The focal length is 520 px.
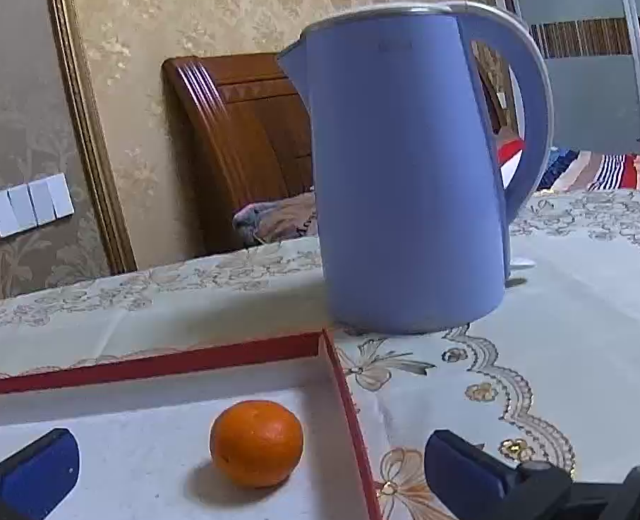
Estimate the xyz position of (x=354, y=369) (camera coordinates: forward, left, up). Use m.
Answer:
(0.333, -0.023, -0.070)

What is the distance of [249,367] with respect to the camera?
0.31m

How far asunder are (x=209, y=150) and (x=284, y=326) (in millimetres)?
887

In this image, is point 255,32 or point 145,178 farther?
point 255,32

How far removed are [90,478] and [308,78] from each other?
12.15 inches

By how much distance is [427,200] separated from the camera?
0.36 meters

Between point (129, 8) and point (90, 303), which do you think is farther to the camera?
point (129, 8)

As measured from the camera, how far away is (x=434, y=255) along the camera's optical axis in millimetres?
365

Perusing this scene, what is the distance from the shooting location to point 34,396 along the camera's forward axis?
30.5 centimetres

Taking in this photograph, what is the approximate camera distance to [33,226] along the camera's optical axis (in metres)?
0.95

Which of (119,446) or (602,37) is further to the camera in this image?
(602,37)

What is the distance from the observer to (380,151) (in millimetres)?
357

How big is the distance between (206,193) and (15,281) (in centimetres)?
51.9

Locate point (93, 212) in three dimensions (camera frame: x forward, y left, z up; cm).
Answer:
(106.3, 48.6, 10.9)

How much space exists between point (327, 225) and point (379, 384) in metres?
0.14

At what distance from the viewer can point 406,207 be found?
1.187ft

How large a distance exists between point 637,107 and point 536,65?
324.3 cm

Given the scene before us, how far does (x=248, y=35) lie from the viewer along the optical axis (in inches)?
56.45

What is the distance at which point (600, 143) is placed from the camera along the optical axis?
3120 millimetres

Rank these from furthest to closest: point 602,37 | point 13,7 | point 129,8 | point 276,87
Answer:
1. point 602,37
2. point 276,87
3. point 129,8
4. point 13,7

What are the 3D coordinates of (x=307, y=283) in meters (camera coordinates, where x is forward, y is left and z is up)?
(0.508, 0.012, -0.022)

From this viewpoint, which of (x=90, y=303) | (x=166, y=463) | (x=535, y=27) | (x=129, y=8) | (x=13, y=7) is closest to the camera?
(x=166, y=463)

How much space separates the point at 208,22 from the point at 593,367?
52.88 inches
